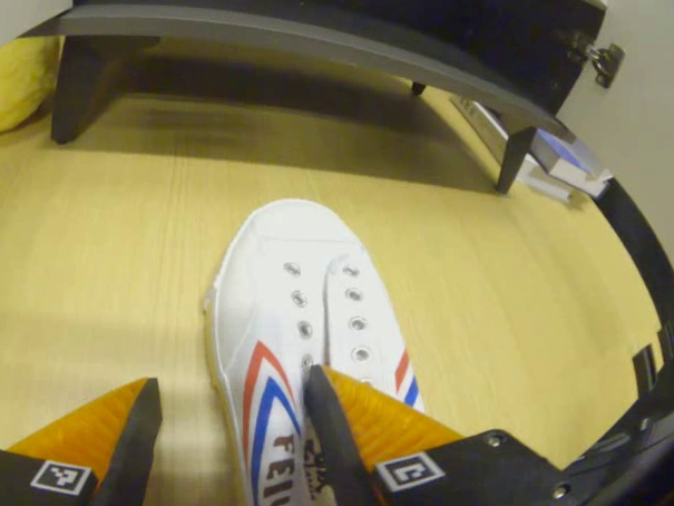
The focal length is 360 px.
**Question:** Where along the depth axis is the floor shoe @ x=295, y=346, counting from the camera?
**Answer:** 15.3 cm

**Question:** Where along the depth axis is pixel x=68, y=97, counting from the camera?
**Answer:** 18.0 cm

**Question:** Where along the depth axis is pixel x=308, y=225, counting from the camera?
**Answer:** 20.6 cm

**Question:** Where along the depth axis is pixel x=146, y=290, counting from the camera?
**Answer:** 17.1 cm

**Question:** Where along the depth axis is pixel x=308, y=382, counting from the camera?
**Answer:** 14.3 cm

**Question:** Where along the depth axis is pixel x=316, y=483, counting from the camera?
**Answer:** 11.3 cm

